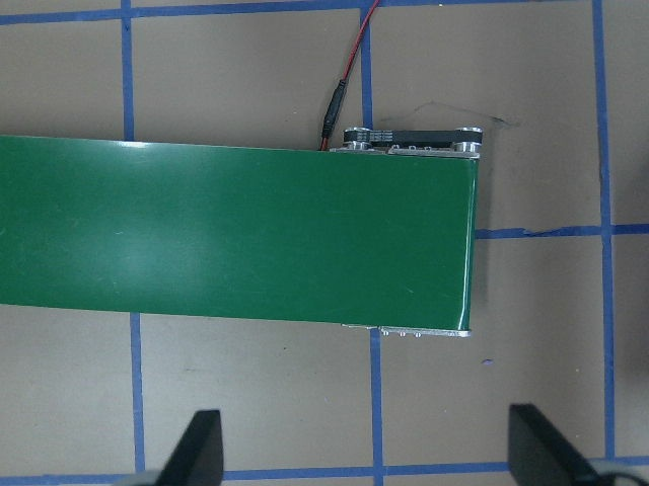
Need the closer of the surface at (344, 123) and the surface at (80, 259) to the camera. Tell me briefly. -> That would be the surface at (80, 259).
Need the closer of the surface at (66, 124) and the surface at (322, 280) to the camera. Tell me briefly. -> That would be the surface at (322, 280).
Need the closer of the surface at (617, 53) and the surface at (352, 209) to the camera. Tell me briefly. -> That would be the surface at (352, 209).
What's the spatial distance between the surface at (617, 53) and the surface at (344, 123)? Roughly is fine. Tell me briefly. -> I get 29cm.
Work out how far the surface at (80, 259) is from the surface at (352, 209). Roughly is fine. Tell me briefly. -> Around 24cm, point to point.
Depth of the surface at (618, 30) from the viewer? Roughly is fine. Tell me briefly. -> 47cm or so.
